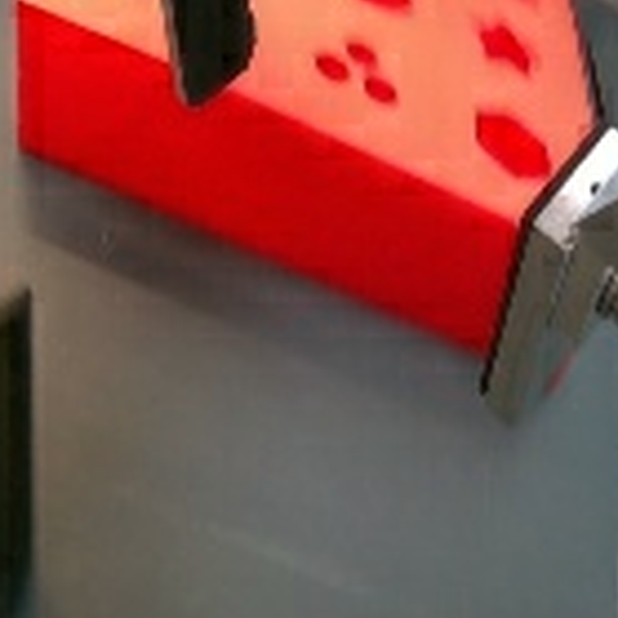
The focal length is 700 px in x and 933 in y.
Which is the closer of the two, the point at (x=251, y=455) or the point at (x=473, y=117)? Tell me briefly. The closer one is the point at (x=251, y=455).
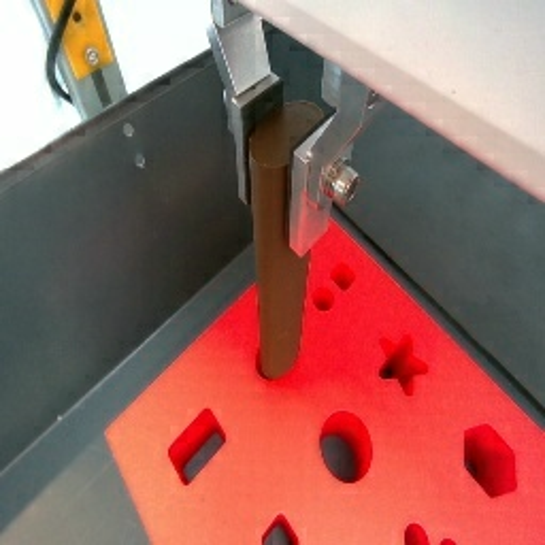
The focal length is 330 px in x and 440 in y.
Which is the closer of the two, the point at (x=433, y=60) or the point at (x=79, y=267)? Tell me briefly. The closer one is the point at (x=433, y=60).
